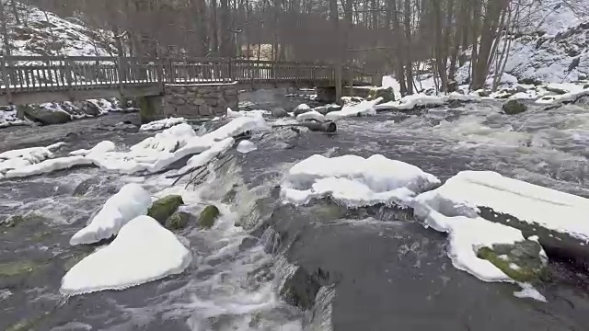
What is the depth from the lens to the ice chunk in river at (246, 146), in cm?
803.9
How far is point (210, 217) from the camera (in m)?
5.53
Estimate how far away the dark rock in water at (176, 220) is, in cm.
542.4
